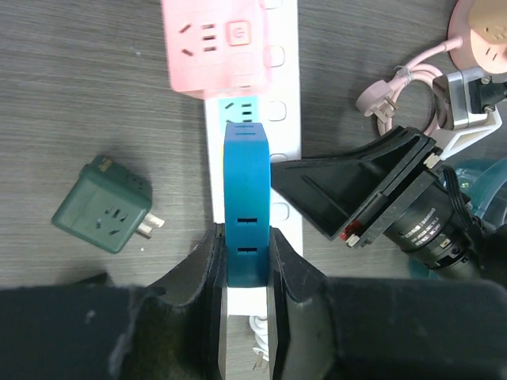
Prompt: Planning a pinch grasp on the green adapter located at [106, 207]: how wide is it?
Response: 0.077 metres

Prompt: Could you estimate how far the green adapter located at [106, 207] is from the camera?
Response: 0.241 metres

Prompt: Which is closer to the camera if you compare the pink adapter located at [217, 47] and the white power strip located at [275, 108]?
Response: the pink adapter

